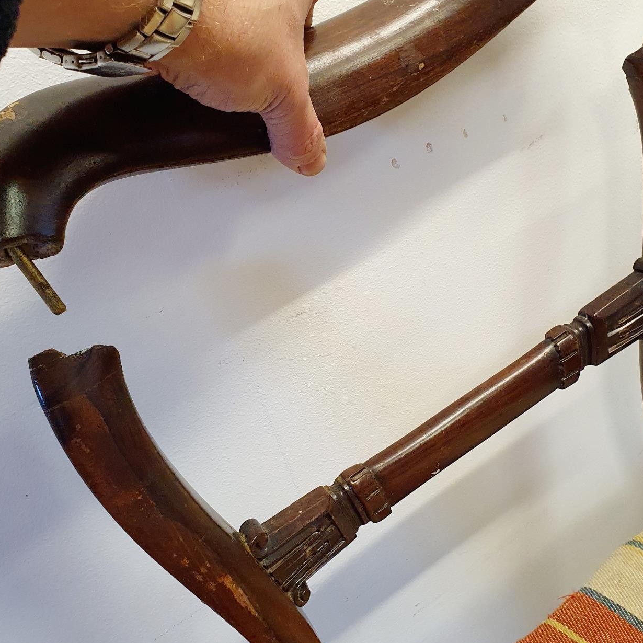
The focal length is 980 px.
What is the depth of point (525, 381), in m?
0.62
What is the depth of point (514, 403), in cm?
62.2
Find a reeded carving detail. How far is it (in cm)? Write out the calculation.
Location: (314, 529)
Opposite edges: (264, 568), (377, 482)
Span in pixels = √((377 − 264)² + (568 − 482)²) = 142 px
Actual span ≈ 8.3 cm
Depth = focal length × actual span ÷ span in pixels = 980 × 8.3 ÷ 142 = 57.3 cm
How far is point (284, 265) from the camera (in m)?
0.66
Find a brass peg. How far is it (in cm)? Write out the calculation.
Location: (36, 279)
Opposite edges: (10, 247), (63, 312)
Span in pixels = √((63 − 10)² + (312 − 247)²) = 84 px
Actual span ≈ 4.1 cm
Depth = focal length × actual span ÷ span in pixels = 980 × 4.1 ÷ 84 = 47.8 cm
